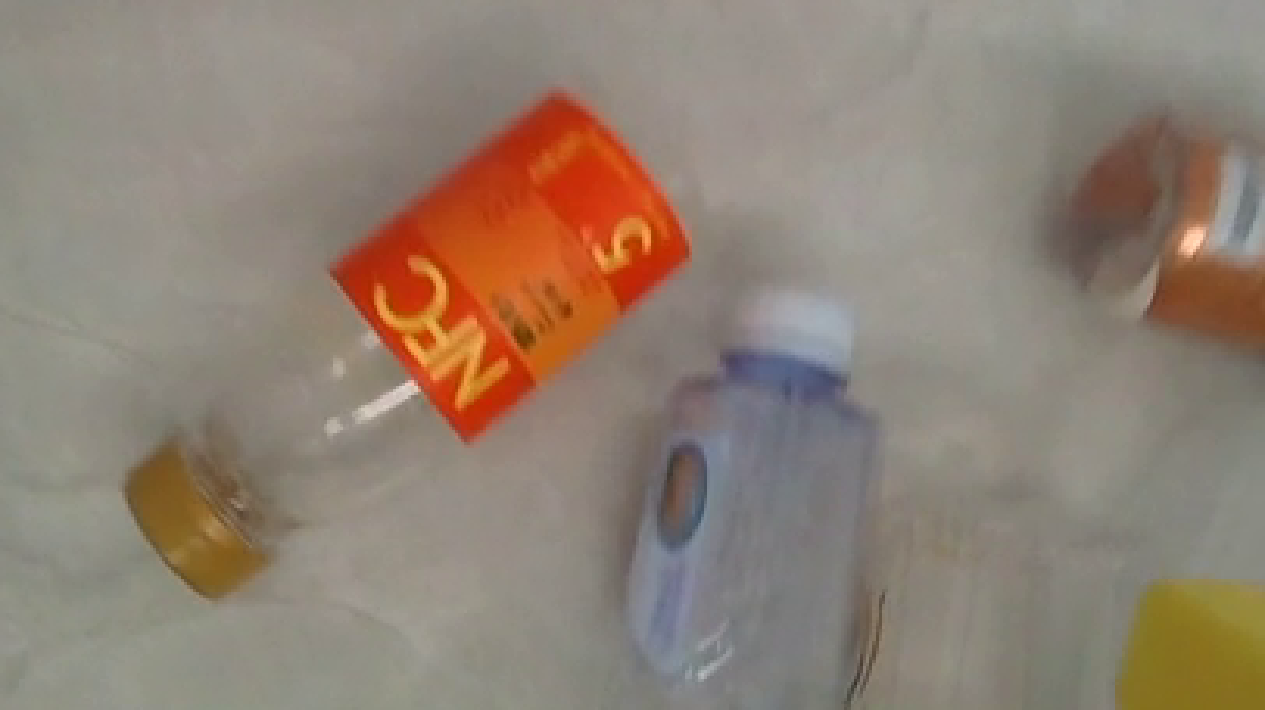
Query: Suppose the white cap at pixel <783, 322> gets packed so it sits right over the orange-label bottle at pixel <549, 228>. In the photo, does the white cap at pixel <783, 322> move right or left?
Result: left
Query: If someone meant to list the white cap at pixel <783, 322> and the orange-label bottle at pixel <549, 228> from left to right but mistakenly went right to left, which would they name first, the white cap at pixel <783, 322> or the orange-label bottle at pixel <549, 228>?
Result: the white cap
